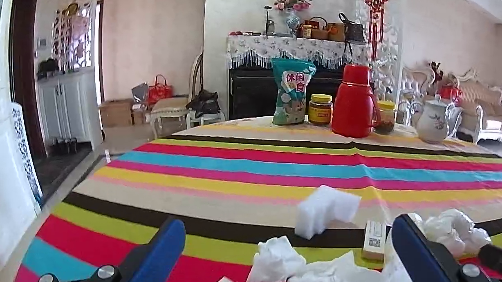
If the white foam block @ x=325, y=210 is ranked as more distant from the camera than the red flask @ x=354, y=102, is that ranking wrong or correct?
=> wrong
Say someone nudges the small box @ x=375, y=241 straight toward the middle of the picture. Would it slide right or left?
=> left
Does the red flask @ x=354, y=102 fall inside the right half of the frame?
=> yes
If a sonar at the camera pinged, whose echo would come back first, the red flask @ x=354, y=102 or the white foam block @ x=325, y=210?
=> the white foam block
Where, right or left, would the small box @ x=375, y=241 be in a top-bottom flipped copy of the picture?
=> right
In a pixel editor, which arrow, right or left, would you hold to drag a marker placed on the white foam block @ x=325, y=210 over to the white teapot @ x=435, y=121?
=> right
